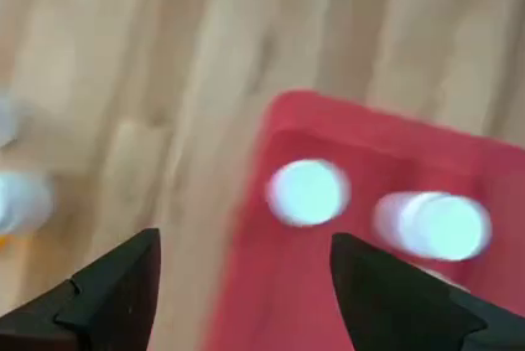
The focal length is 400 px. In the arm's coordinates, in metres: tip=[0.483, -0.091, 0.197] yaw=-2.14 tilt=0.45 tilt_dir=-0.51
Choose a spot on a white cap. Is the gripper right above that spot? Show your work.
White cap: at (307, 187)
Going straight down, the gripper lands at: (238, 235)
Gap right in the picture ≈ 0.037 m
Gap up in the picture ≈ 0.027 m
Picture right, in the arm's axes = (cos(yaw), sin(yaw)) = (cos(-2.14), sin(-2.14)) = (-0.539, -0.842)
Picture up, in the arm's axes = (-sin(yaw), cos(yaw)) = (0.842, -0.539)
Move = gap right * picture right + gap up * picture up = 0.037 * (-0.539, -0.842) + 0.027 * (0.842, -0.539) = (0.003, -0.046) m
Target = tip + move = (0.483, -0.091) + (0.003, -0.046) = (0.486, -0.137) m
Length of the move = sqrt(0.003^2 + (-0.046)^2) = 0.046 m
Lined up (within 0.02 m)? 0.046 >= 0.02, so no
